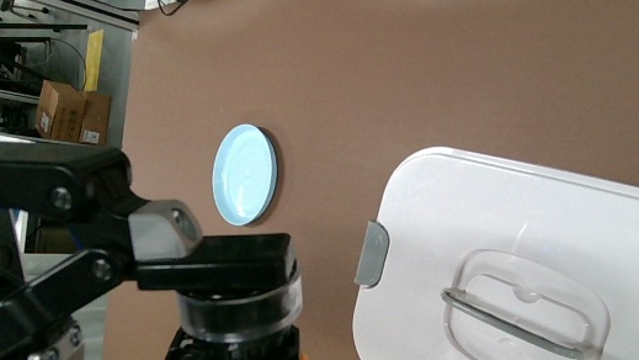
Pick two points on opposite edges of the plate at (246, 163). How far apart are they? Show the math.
Physical size ≈ 18.4 cm
Edge pixels: (244, 125), (244, 225)
Size in the image = 225 - 125 = 100 px
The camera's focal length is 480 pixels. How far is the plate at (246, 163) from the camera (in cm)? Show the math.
Depth = focal length × physical size / size in the image = 480 × 18.4 / 100 = 88.3 cm
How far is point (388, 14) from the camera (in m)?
0.68
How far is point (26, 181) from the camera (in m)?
0.12
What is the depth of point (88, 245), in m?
0.12
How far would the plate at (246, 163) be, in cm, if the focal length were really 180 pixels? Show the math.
Depth = focal length × physical size / size in the image = 180 × 18.4 / 100 = 33.1 cm
